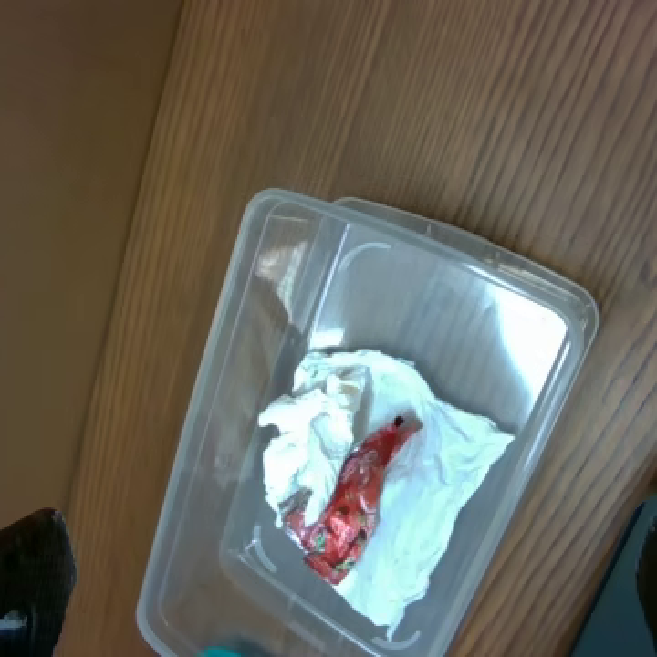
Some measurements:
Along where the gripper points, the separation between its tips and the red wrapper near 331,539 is 24.1cm.
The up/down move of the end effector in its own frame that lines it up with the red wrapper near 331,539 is 23.4cm down.
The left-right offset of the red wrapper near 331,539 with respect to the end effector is 1.6cm left.
